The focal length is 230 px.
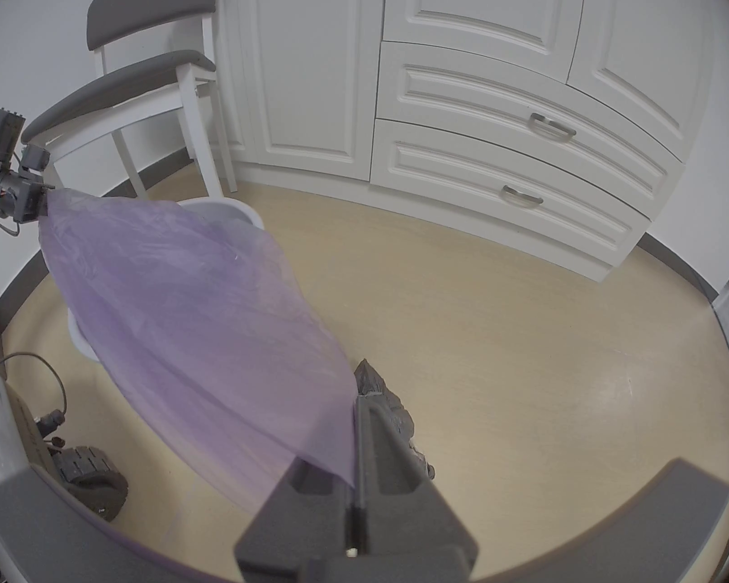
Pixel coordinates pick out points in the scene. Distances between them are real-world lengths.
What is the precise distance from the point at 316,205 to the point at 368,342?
0.476 meters

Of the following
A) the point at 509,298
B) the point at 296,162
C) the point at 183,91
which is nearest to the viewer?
the point at 183,91

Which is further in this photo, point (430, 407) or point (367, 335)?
point (367, 335)

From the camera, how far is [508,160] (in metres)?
0.452

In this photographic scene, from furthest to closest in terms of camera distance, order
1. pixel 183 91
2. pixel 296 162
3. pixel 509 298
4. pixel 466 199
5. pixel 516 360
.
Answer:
pixel 296 162
pixel 466 199
pixel 509 298
pixel 516 360
pixel 183 91

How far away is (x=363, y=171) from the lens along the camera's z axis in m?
0.607

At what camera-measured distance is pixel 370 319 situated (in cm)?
43.8

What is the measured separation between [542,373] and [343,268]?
0.468 meters

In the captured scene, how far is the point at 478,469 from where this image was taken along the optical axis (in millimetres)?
283

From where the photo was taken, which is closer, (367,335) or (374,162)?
(367,335)

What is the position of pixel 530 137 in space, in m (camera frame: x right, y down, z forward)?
(0.371, -0.331, 0.395)

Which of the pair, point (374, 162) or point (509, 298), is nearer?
point (509, 298)

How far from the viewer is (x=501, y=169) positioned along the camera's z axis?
0.474 meters

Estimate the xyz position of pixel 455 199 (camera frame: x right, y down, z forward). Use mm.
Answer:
(245, -240, 578)

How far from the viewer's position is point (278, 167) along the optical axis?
2.251 ft

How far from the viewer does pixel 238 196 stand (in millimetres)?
705

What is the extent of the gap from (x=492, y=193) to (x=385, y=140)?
299 mm

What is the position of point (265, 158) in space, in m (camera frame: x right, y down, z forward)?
(-0.321, -0.436, 0.663)

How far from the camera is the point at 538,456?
0.950ft

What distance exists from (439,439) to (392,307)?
0.810 ft

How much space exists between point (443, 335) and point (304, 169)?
0.619 meters

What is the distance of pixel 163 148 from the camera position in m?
0.743

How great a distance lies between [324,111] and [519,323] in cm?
69.2
